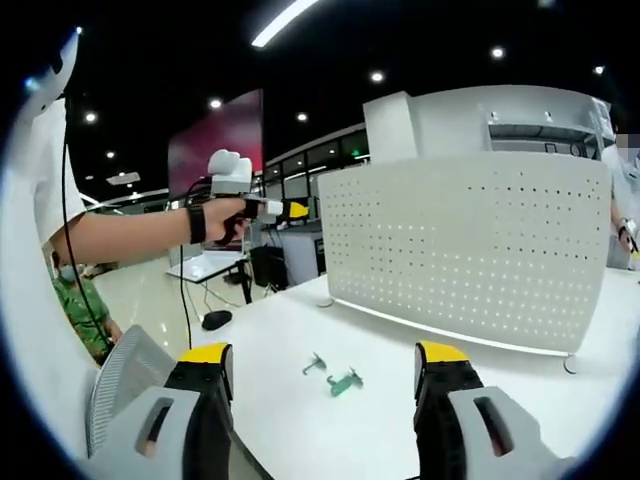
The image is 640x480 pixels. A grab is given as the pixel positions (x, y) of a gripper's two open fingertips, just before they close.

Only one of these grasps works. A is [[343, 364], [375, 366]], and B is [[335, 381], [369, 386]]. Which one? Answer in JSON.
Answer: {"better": "B", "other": "misses"}

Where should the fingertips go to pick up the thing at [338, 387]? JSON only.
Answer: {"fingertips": [[340, 377], [350, 396]]}

